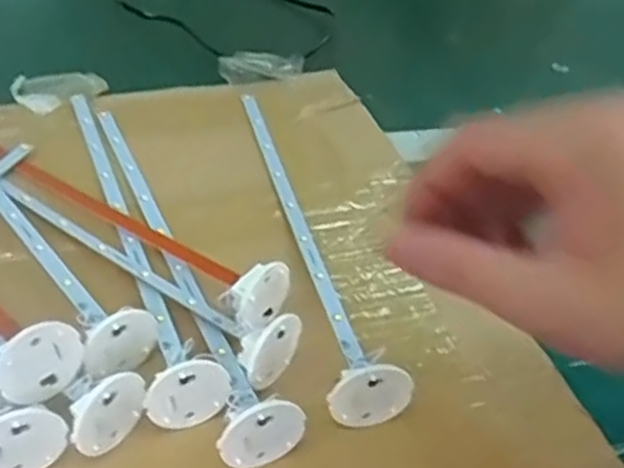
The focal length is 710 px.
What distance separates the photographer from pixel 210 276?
1.234 ft

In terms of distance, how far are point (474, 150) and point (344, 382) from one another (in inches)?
5.04

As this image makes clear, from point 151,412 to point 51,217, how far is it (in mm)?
153

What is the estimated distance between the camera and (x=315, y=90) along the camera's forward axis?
0.555 metres

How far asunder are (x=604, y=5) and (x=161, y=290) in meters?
0.684

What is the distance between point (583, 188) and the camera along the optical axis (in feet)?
0.736

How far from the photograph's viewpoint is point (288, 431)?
11.90 inches

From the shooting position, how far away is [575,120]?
0.228 metres

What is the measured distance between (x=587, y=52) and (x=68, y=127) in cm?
56.1

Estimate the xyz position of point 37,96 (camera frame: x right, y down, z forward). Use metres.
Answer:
(-0.196, -0.098, 0.501)

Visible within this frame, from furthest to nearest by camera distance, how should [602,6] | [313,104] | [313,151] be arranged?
1. [602,6]
2. [313,104]
3. [313,151]

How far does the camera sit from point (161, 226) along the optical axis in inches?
16.18

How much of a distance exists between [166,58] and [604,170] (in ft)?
1.427

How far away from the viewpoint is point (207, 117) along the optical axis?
0.514 meters

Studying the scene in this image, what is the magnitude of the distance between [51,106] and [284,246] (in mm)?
214

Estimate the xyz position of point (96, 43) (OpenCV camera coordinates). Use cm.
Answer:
(-18.2, -16.1, 60.1)

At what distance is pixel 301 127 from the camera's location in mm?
511

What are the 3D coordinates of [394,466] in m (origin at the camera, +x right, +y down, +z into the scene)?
(0.038, 0.108, 0.331)

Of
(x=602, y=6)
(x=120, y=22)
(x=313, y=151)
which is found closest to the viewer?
(x=313, y=151)

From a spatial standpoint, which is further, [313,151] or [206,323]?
[313,151]

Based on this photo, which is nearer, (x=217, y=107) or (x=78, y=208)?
(x=78, y=208)

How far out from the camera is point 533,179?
0.233 meters

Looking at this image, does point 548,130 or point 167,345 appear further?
point 167,345
